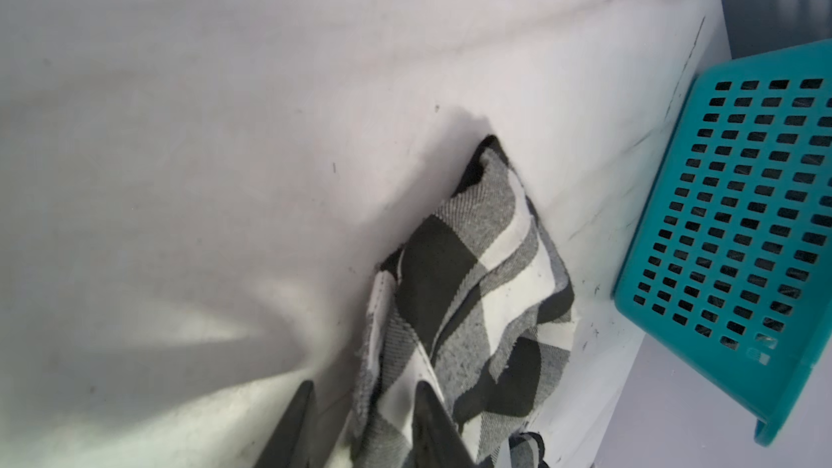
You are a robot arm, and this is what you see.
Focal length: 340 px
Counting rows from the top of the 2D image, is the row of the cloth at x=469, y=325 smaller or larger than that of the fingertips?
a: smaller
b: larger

a: smaller

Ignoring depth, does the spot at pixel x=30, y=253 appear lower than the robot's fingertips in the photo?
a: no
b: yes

a: no

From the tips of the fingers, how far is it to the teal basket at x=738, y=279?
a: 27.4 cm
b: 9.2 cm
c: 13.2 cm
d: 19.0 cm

a: 27.4 cm

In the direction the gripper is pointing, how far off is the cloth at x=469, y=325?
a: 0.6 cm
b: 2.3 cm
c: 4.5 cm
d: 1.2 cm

b: 2.3 cm

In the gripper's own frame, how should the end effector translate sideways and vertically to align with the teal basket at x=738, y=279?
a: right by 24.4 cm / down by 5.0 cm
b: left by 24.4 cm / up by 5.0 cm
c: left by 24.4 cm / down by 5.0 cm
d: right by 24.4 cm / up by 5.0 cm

a: right by 24.4 cm / down by 5.0 cm

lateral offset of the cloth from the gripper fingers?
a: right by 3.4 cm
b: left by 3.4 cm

a: right by 3.4 cm

